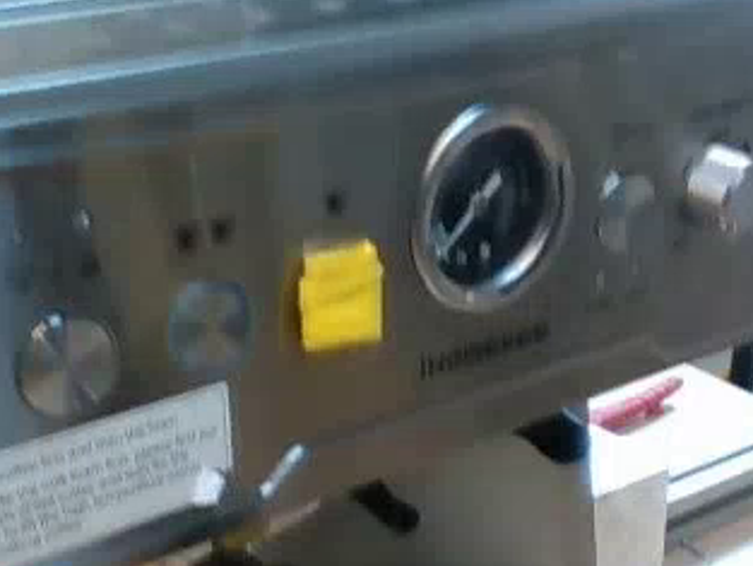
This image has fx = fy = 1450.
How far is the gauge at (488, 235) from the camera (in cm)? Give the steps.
Actual size ≈ 4.4 cm
Edge pixels: (476, 309), (509, 109)
Size in pixels = sqrt((509 - 476)^2 + (309 - 109)^2) = 203 px
Depth = focal length * actual size / size in pixels = 1450 * 4.4 / 203 = 31.4 cm
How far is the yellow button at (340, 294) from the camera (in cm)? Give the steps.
Actual size ≈ 2.1 cm
Edge pixels: (340, 244), (340, 348)
Size in pixels = 348 - 244 = 104 px
Depth = focal length * actual size / size in pixels = 1450 * 2.1 / 104 = 29.3 cm
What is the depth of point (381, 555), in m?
0.49
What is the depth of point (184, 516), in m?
0.29
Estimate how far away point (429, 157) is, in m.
0.30
